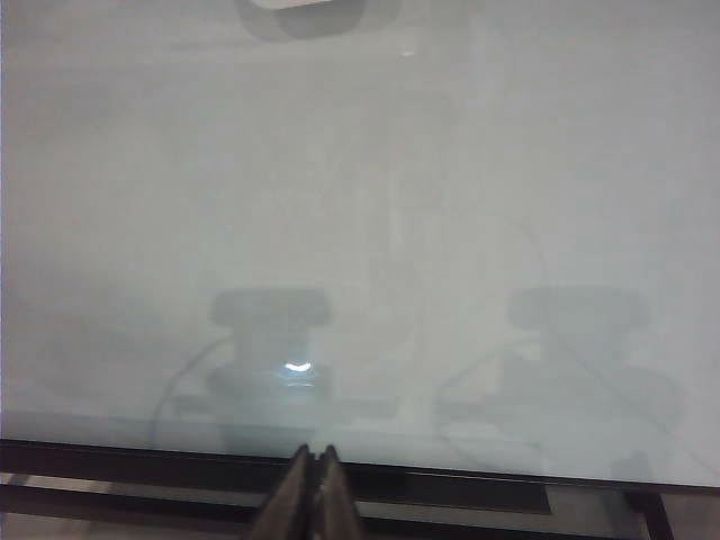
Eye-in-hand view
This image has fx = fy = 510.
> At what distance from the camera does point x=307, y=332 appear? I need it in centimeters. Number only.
35.6
